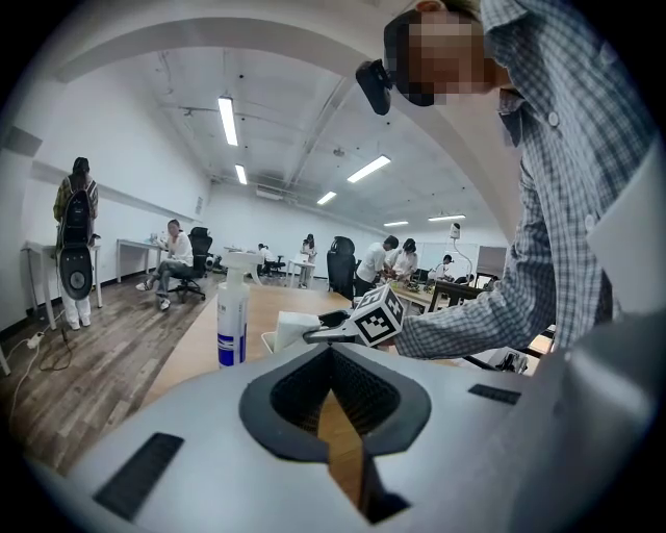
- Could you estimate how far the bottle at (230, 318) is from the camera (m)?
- about 0.26 metres
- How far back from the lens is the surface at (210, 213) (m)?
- about 4.34 metres
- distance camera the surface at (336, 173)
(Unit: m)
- about 4.24 metres
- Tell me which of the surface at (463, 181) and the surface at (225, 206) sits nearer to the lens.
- the surface at (463, 181)
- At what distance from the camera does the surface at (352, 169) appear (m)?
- about 3.90 metres
